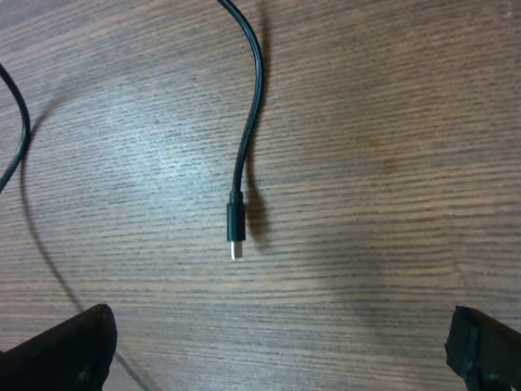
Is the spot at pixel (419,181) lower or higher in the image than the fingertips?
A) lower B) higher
B
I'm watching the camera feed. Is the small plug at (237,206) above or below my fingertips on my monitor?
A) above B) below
A
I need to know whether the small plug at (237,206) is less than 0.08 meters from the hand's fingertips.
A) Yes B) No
A
